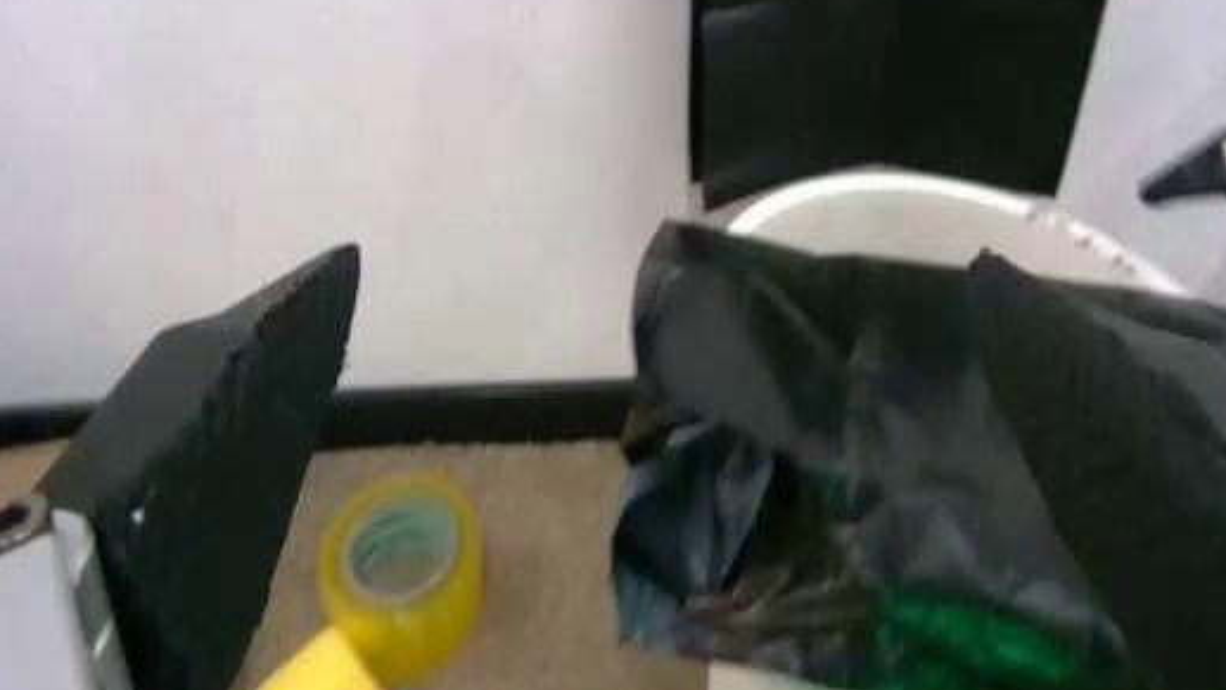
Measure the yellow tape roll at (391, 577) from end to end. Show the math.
Physical span ≈ 12.0 cm
Edges: (318, 577), (482, 577)
Span in pixels = 482 − 318 = 164 px
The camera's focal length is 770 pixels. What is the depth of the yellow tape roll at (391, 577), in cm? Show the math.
Distance = focal length × physical span ÷ span in pixels = 770 × 12.0 ÷ 164 = 56.3 cm
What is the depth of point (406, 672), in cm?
55.2
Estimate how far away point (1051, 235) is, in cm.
44.3
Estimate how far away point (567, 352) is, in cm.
69.5
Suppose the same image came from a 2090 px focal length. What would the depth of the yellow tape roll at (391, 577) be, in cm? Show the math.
Distance = focal length × physical span ÷ span in pixels = 2090 × 12.0 ÷ 164 = 152.9 cm
